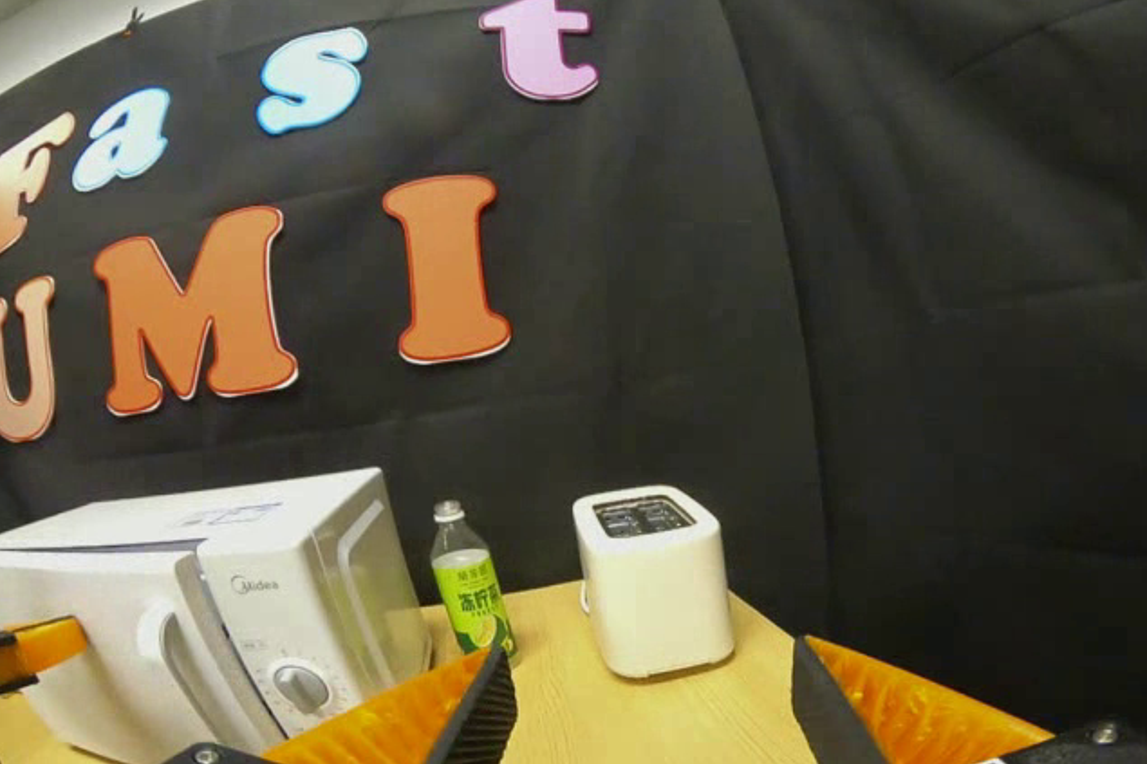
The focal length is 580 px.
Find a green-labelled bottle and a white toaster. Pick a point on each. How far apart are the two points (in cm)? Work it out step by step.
Green-labelled bottle: at (468, 580), depth ≈ 51.4 cm
White toaster: at (654, 580), depth ≈ 47.5 cm
Difference in the image plane ≈ 17.9 cm
Depth difference = 51.4 - 47.5 = 3.9 cm
Distance = √(difference in the image plane² + depth difference²) = √(17.9² + 3.9²) = 18.3 cm
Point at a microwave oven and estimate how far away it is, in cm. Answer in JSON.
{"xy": [203, 598], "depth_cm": 27.7}
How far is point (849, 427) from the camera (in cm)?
94.3
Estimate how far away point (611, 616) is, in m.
0.48
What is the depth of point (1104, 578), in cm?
50.9
